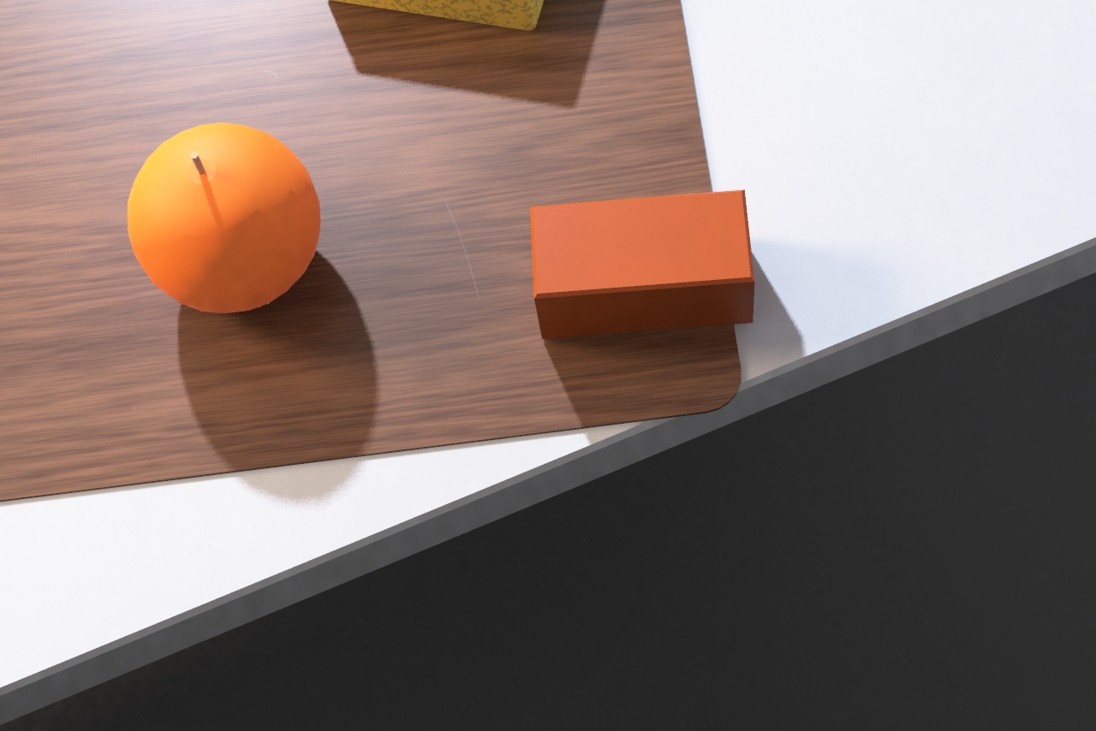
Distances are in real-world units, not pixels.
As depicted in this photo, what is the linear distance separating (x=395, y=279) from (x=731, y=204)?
12.9cm

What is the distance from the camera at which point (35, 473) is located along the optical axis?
627 mm

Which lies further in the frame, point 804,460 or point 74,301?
point 804,460

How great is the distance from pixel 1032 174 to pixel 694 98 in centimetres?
13.0

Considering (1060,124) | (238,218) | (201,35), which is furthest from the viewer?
(201,35)

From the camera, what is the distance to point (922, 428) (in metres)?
1.461

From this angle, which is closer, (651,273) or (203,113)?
(651,273)

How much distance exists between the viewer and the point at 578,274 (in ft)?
1.987

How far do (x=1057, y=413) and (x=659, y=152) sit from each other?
2.913 feet

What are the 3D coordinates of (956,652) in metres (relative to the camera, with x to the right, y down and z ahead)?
(0.322, 0.226, 1.375)

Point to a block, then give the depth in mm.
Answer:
(642, 264), 605 mm

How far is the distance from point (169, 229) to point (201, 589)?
12.5 cm

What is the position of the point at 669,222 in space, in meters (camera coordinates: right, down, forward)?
(0.042, -0.050, 0.612)

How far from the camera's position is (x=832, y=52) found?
679 millimetres

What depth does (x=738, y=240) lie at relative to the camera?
60.6 cm

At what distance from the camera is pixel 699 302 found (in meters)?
0.612

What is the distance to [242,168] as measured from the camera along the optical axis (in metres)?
0.603

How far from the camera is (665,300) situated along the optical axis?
60.9 cm
